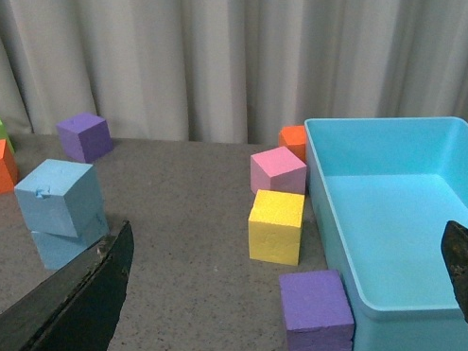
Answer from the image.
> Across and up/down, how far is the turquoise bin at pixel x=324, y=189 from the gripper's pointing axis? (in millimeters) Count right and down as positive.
+73, +176
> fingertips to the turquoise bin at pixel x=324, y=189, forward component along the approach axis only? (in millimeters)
256
